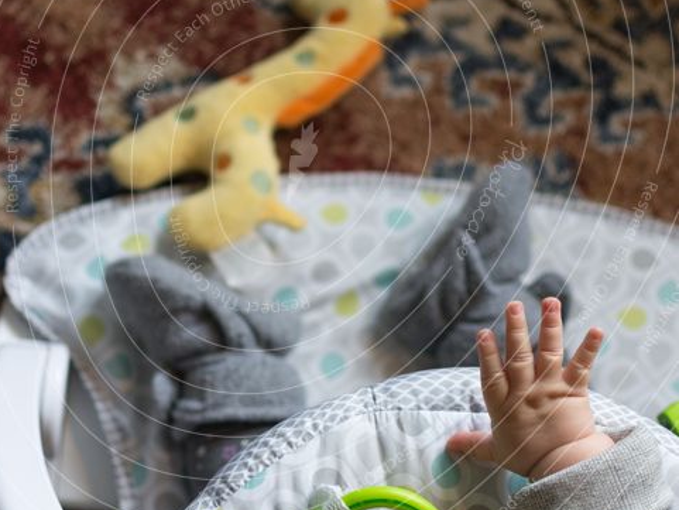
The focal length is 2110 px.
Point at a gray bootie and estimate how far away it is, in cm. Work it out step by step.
Pixel: (209, 358)
Edge pixels: (144, 256), (257, 434)
Apparent span = sqrt((257 - 144)^2 + (434 - 256)^2) = 211 px
Real span ≈ 10.8 cm
Distance = focal length * real span / apparent span = 2110 * 10.8 / 211 = 108.0 cm
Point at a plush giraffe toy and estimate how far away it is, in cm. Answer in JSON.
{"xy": [266, 106], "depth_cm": 115.9}
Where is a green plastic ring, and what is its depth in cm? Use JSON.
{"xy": [384, 502], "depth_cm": 91.1}
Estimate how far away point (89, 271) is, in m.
1.115
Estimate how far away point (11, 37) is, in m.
1.196
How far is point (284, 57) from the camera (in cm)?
117.8
